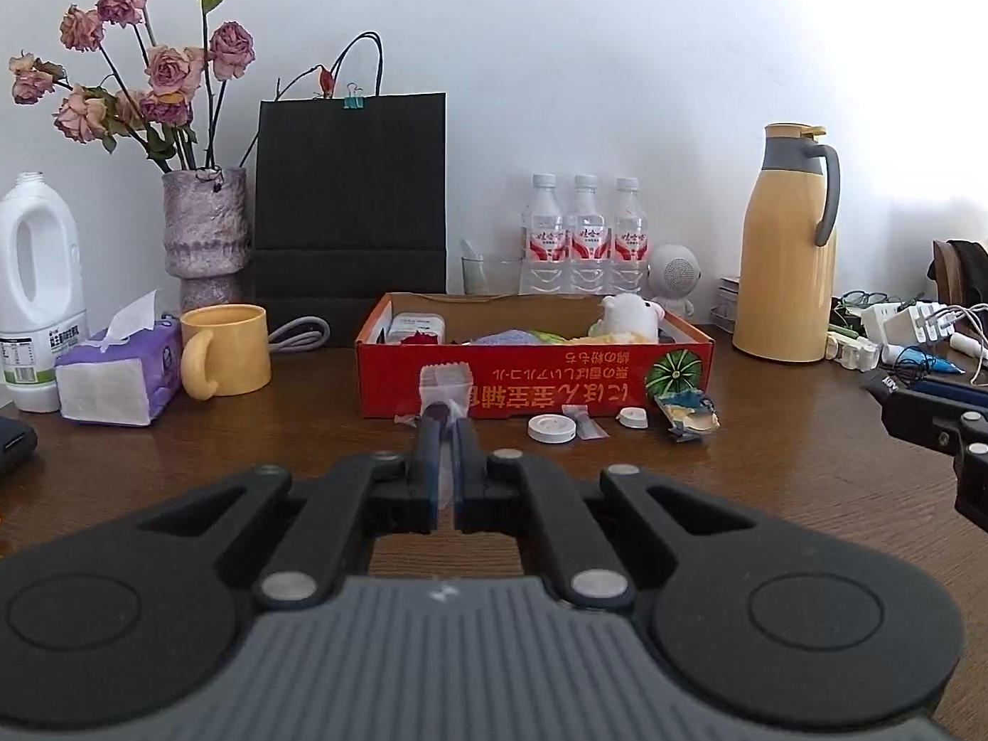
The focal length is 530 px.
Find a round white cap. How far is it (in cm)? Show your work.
Location: (550, 429)
Endpoints: (528, 429), (576, 429)
Size in pixels = 576 − 528 = 48 px
Physical size ≈ 4.1 cm
Depth = focal length × physical size ÷ size in pixels = 530 × 4.1 ÷ 48 = 45.3 cm
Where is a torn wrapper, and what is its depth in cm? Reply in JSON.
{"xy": [687, 415], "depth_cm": 41.5}
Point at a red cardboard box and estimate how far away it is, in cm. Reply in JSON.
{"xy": [520, 376], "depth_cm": 45.9}
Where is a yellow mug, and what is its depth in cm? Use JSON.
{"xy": [227, 349], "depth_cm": 50.2}
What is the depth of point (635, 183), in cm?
73.4
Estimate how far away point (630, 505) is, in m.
0.08
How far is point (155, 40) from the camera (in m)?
0.71
